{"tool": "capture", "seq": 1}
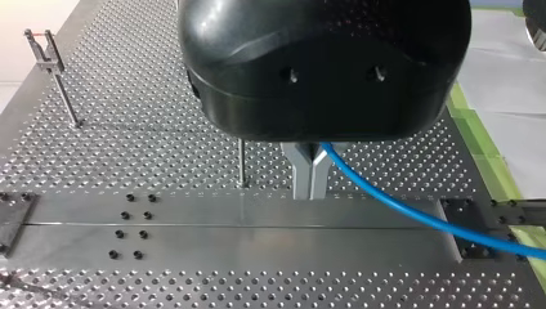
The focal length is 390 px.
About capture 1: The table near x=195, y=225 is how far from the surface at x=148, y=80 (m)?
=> 0.354 meters.
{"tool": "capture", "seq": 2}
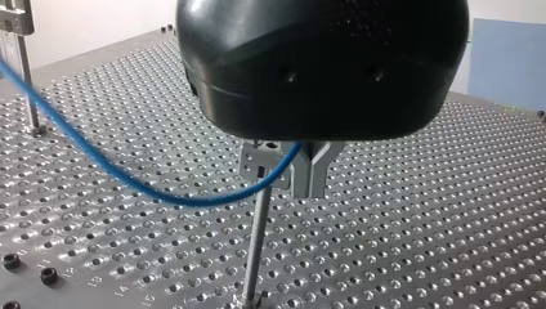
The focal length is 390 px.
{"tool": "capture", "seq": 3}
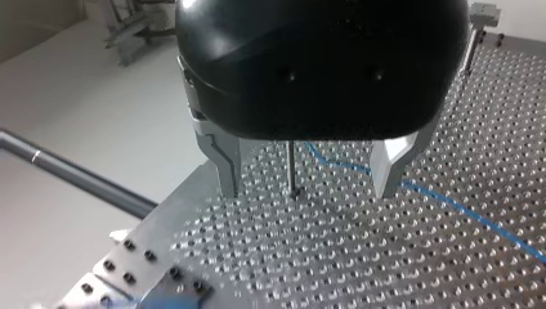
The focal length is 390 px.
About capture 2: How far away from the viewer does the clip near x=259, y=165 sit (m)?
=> 0.207 meters.
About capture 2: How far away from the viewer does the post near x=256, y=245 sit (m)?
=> 0.241 meters.
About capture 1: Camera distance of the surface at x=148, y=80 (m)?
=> 0.751 meters.
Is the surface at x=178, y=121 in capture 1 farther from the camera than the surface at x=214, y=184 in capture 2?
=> Yes.
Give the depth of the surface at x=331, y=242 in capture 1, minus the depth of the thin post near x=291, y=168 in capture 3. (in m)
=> 0.076 meters.
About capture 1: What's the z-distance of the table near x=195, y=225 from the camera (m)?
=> 0.532 meters.
